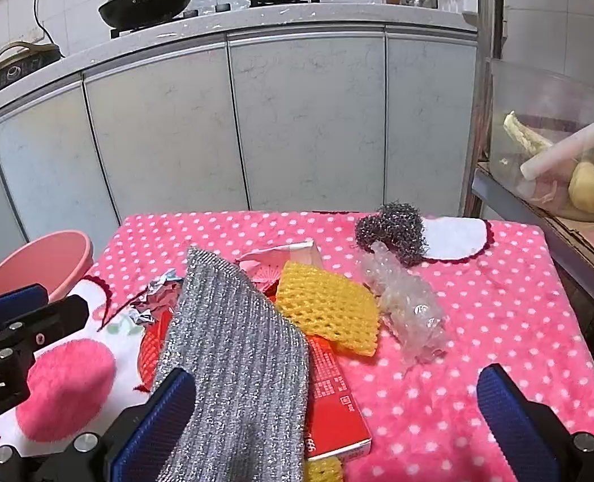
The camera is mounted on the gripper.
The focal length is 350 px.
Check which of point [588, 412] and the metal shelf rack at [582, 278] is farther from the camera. The metal shelf rack at [582, 278].
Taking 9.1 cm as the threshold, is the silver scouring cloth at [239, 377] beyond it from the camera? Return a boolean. True
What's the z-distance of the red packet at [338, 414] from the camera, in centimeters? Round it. Approximately 18 cm.
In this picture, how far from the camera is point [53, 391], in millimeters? Approximately 223 mm.
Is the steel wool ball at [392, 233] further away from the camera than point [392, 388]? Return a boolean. True
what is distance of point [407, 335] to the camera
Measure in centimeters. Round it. Approximately 22 cm.
